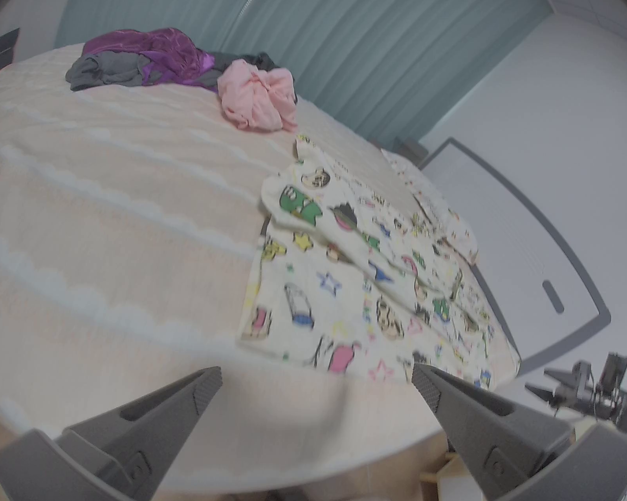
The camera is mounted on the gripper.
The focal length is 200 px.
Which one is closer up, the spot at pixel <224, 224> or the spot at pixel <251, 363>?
The spot at pixel <251, 363>
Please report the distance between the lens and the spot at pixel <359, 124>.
57.6 inches
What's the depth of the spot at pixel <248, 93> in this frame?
10.9 inches
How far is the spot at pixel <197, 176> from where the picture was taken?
7.0 inches
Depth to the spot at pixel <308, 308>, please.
6.0 inches
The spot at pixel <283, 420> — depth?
3.6 inches
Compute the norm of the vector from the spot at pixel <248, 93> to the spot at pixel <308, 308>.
13.3 inches
